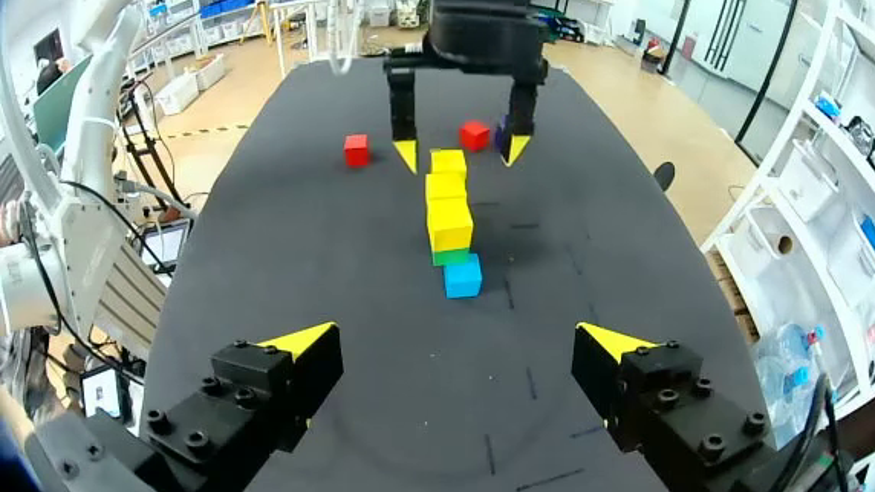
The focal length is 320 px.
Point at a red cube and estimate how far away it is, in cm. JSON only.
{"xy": [474, 133], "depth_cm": 44.0}
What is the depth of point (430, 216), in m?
0.251
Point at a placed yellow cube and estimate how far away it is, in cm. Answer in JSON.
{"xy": [439, 184], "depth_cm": 27.1}
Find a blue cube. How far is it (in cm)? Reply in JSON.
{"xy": [464, 278], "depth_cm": 28.0}
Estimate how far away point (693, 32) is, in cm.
290.2
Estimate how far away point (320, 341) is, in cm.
8.8
